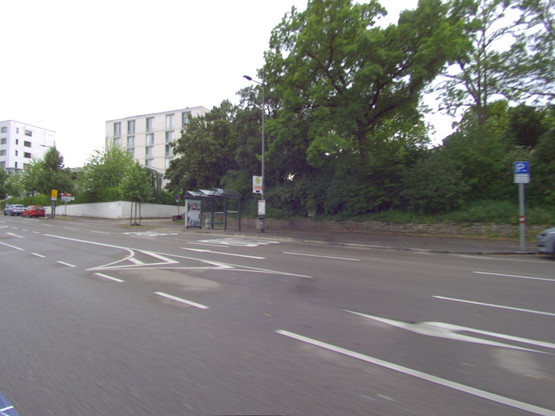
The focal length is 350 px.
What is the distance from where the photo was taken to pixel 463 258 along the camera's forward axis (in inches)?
433

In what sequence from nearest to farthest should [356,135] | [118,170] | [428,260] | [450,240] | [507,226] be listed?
[428,260] → [450,240] → [507,226] → [356,135] → [118,170]

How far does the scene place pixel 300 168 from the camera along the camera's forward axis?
32.7 meters

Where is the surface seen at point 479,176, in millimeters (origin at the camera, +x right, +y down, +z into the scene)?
(11139, -1671, 20066)

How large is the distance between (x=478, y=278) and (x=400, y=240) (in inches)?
329

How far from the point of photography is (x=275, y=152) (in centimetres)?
2584

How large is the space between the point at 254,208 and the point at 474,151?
16108 millimetres

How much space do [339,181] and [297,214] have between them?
5.36m

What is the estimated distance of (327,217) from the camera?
24410 millimetres

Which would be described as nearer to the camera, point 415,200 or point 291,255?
point 291,255

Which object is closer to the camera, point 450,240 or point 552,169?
point 450,240

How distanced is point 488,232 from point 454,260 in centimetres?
879

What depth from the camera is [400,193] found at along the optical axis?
22.5 m

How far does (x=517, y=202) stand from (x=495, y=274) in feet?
42.8

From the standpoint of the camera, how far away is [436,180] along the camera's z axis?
760 inches

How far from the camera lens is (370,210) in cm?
2418

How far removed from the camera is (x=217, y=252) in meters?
12.8

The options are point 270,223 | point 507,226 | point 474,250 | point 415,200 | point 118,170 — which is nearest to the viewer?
point 474,250

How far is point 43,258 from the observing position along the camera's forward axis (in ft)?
35.6

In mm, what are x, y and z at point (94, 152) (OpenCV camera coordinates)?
(-26975, -8006, 49207)

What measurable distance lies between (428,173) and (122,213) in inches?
1433

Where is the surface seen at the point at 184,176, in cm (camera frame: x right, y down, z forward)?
(-1104, -365, 4004)
